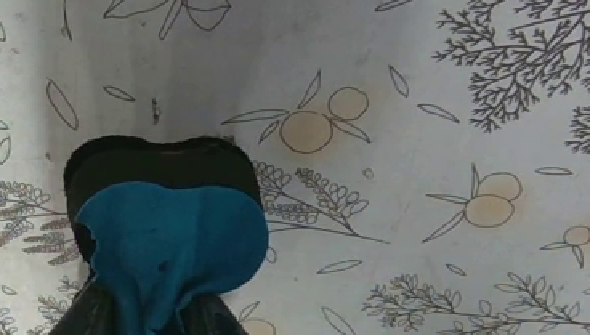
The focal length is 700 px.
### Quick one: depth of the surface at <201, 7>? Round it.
15cm

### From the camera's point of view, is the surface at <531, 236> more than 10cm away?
yep

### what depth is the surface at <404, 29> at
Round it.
15cm

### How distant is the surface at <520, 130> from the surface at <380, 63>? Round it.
4cm

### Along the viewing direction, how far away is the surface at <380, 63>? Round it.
16cm

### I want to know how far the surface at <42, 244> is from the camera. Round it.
17cm

